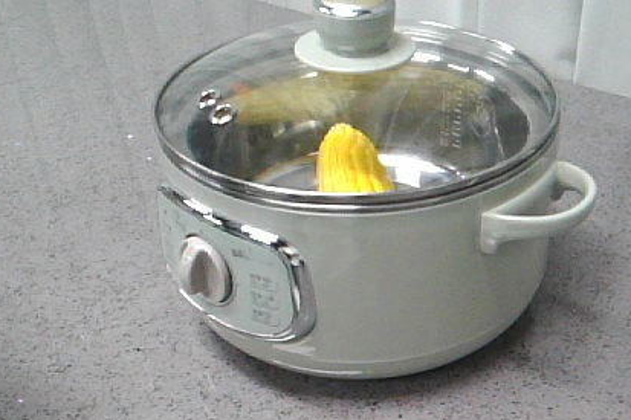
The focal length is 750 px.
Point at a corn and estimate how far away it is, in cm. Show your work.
Location: (349, 168)
Edge pixels: (318, 158), (378, 158)
Apparent size = 378 − 318 = 60 px
Physical size ≈ 4.1 cm
Distance = focal length × physical size / apparent size = 750 × 4.1 / 60 = 51.2 cm
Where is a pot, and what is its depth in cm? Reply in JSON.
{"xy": [390, 283], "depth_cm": 39.1}
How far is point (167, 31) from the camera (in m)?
0.93
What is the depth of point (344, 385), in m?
0.46
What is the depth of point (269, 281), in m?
0.39
